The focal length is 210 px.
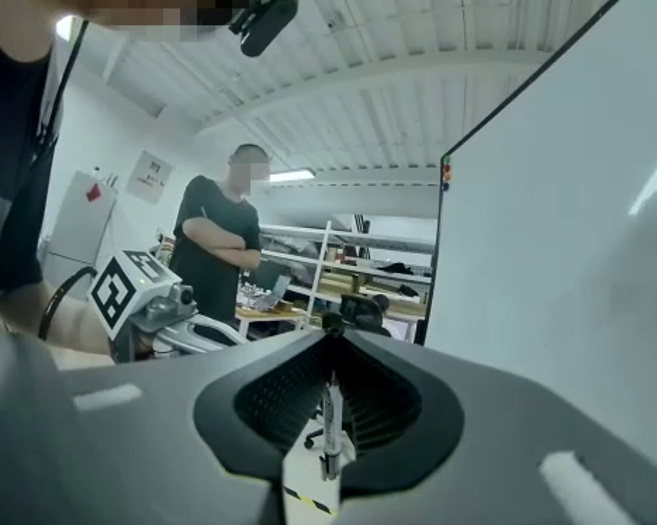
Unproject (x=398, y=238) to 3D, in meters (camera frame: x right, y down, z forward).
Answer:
(0.813, -0.265, 2.371)

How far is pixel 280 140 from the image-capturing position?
253.8 cm

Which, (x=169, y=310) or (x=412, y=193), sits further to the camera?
(x=412, y=193)

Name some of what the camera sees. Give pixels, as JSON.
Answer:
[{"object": "marker", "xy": [329, 418]}]

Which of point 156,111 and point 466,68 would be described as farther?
point 156,111

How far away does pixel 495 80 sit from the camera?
0.98 m

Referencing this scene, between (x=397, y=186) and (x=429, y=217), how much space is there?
2.235 feet

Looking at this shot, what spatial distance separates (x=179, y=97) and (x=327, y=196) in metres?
2.68

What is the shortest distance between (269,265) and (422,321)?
228.4cm

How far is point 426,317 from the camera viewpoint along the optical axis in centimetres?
60.2

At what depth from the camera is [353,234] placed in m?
2.60

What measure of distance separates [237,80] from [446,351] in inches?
102.18

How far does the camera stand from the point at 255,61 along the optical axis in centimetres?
134.1

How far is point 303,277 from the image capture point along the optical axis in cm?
461.5

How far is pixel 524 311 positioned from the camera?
300 millimetres

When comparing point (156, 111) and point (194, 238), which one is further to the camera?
point (156, 111)

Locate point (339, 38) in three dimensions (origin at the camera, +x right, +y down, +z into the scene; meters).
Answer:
(0.069, -1.618, 1.045)

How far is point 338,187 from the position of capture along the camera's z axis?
3465 millimetres
